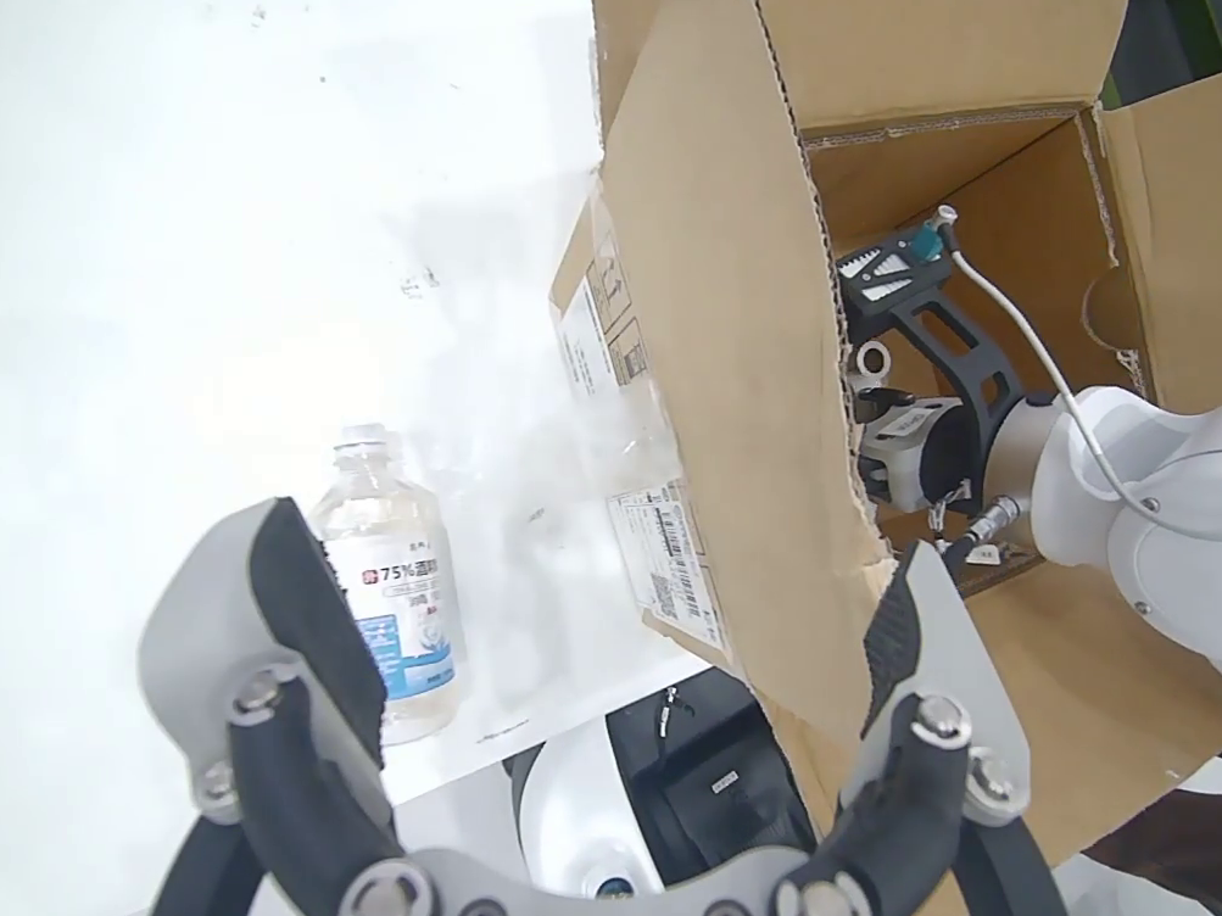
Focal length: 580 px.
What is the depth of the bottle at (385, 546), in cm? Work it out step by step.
Physical span: about 18.3 cm
Endpoints: (347, 427), (443, 725)
Span in pixels = sqrt((443 - 347)^2 + (725 - 427)^2) = 313 px
Depth = focal length * physical span / span in pixels = 580 * 18.3 / 313 = 33.9 cm
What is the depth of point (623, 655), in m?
0.411
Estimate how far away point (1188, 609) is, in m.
0.191
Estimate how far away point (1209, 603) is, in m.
0.184
